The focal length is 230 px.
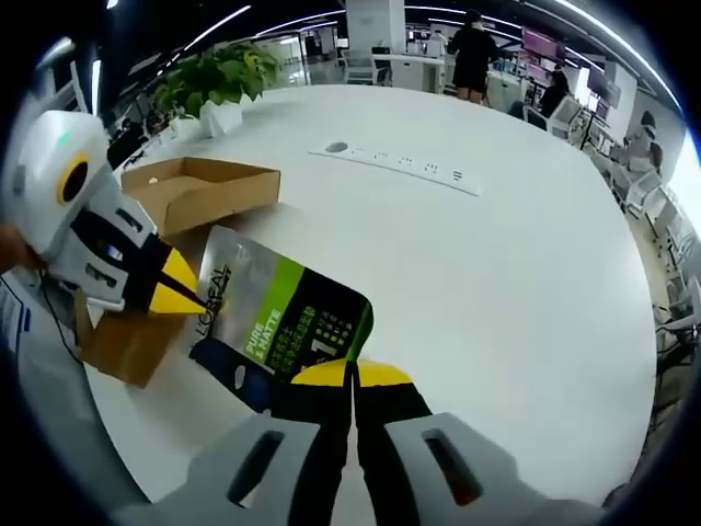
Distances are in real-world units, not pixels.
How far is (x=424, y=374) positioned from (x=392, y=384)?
0.098m

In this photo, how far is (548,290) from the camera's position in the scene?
18.3 cm

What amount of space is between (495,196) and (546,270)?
130mm

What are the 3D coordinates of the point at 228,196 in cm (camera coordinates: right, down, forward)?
(-12.2, -6.2, 20.1)

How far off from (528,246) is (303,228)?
0.901 feet

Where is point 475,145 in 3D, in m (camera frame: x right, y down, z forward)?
(0.252, -0.231, 0.376)

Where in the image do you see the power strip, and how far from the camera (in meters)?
(400,164), 0.330 meters

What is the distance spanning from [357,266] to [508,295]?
157 mm

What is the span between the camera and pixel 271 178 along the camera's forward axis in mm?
246

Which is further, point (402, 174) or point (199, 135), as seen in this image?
point (199, 135)

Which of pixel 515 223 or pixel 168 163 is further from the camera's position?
pixel 168 163

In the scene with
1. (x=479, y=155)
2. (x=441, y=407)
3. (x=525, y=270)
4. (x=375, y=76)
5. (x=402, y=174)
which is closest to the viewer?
(x=441, y=407)

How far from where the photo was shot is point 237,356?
145 millimetres

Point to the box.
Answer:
[203,186]

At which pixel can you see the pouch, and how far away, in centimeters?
(279, 318), 14.6 centimeters

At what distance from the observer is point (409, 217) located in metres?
0.259

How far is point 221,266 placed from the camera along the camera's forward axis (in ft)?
0.504

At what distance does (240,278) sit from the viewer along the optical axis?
5.95 inches

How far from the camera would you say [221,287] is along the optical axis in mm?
152

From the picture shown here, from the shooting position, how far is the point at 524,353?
152 mm
